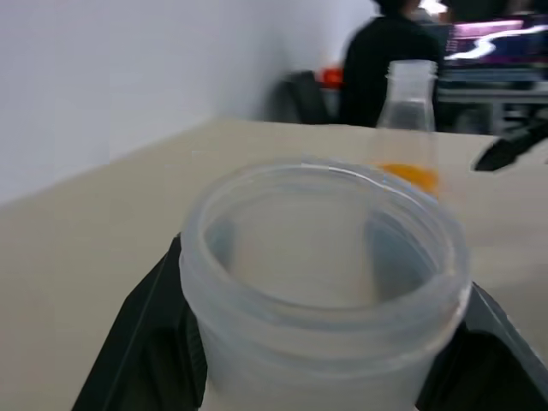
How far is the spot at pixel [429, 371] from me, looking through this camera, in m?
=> Somewhere near 0.066 m.
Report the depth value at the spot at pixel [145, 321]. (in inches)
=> It's 2.4 in away.
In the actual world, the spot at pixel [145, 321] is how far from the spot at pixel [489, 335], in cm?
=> The distance is about 6.3 cm.
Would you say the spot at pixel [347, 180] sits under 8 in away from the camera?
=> Yes
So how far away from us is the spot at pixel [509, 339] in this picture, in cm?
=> Maybe 6.1 cm.
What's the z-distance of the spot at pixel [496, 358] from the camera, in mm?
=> Roughly 61 mm.
